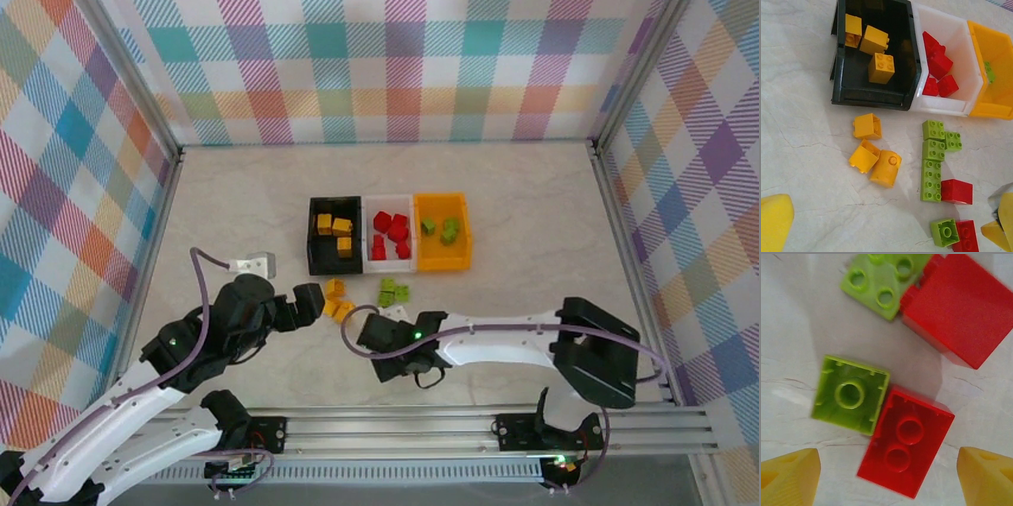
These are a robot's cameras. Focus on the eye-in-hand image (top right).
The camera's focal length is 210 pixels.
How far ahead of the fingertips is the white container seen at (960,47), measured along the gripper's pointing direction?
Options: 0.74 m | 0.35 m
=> 0.35 m
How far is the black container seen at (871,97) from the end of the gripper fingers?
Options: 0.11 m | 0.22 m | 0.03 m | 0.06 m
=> 0.22 m
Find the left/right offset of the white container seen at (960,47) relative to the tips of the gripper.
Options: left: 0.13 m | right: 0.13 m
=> right: 0.13 m
